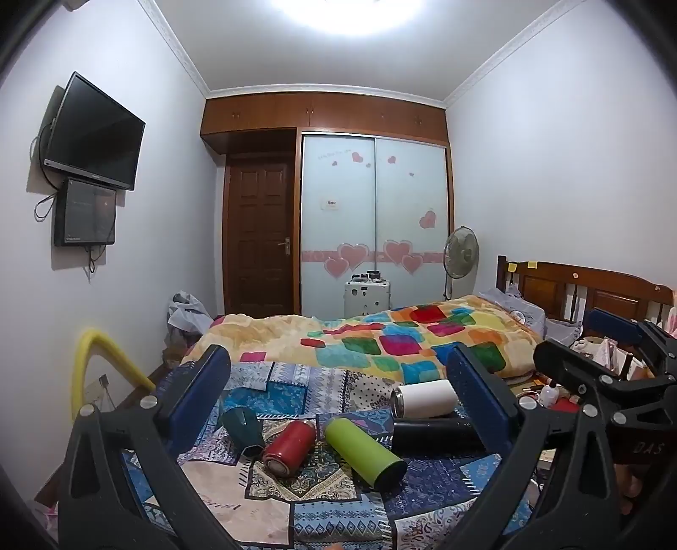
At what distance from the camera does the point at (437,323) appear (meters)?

Close to 1.212 m.

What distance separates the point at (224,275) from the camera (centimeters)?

Close to 288.5 cm.

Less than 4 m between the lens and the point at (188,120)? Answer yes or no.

Yes.

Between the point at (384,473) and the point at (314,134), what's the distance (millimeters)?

The distance is about 2555 mm.

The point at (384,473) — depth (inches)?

Depth: 11.5 in.

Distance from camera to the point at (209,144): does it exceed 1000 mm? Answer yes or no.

Yes.

